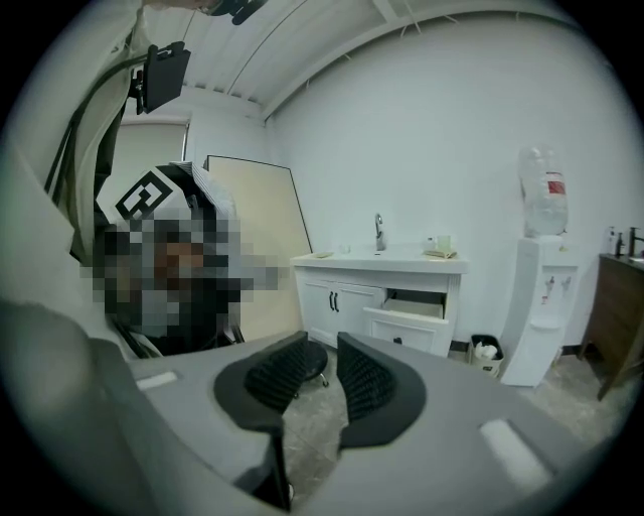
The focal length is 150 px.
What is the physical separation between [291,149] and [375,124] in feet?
3.383

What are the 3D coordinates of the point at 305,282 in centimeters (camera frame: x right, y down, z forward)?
(-12.5, 17.4, 103.7)

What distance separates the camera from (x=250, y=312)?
104.8 cm

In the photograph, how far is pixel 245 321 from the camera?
100.8cm

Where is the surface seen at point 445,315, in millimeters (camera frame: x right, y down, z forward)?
(509, 244, 513)

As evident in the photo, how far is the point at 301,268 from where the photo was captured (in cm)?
103.4

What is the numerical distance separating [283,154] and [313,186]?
2.405ft

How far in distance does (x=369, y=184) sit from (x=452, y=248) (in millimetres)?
730

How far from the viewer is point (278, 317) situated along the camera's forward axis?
1198mm

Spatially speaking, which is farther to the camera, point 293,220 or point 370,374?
point 293,220

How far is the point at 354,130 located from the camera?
3.398 ft

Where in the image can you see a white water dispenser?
[541, 302]

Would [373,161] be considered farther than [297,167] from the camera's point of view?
No

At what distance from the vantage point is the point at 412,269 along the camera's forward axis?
543mm

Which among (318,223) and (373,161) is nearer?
(373,161)

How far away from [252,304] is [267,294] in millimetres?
147

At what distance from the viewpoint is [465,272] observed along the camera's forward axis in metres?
0.417

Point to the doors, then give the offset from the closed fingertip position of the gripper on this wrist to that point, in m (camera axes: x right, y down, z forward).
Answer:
(338, 308), offset (0.098, 0.256, 0.778)

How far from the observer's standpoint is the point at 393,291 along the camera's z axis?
748 mm
